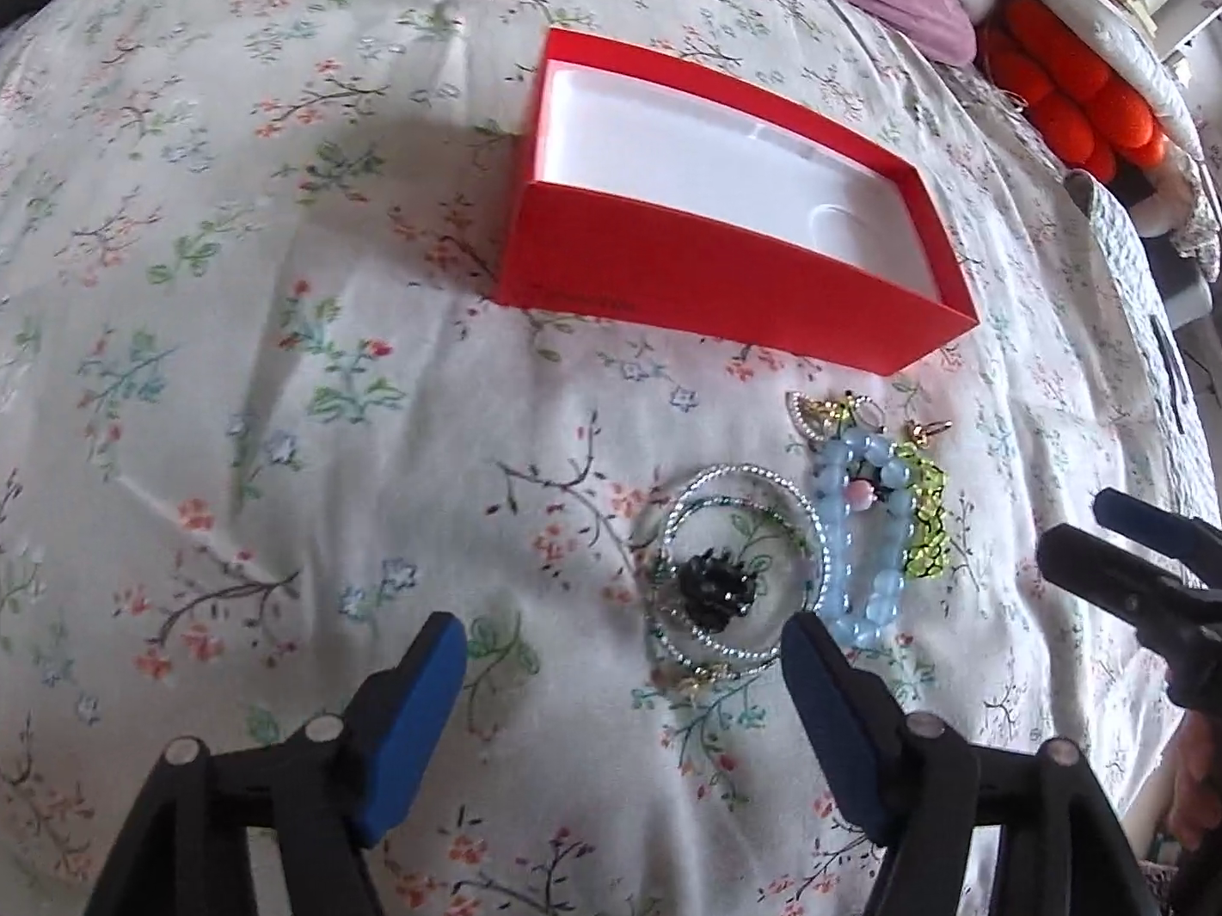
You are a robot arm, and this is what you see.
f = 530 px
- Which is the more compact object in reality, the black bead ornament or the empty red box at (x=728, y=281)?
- The black bead ornament
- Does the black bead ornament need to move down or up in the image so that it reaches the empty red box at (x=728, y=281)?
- Up
